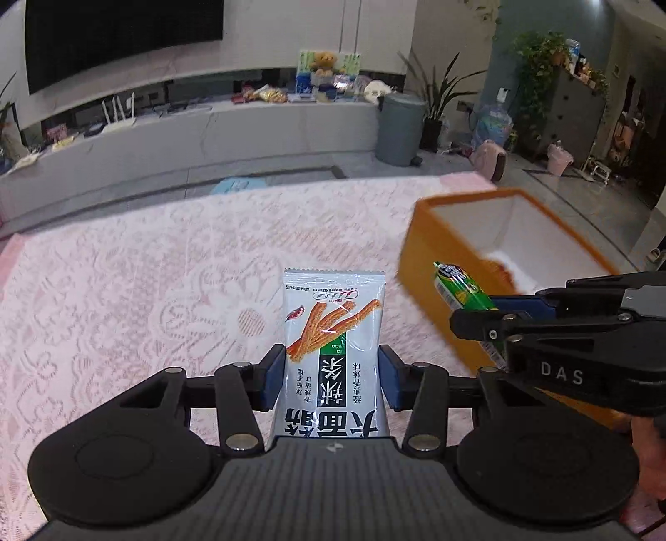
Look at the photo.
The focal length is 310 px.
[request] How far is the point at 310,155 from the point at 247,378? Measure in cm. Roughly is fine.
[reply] 173
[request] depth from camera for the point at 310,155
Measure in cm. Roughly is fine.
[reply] 166
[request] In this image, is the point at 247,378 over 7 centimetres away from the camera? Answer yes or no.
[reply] yes
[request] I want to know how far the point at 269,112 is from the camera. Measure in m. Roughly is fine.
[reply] 1.43
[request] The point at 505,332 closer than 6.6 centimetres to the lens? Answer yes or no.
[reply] no
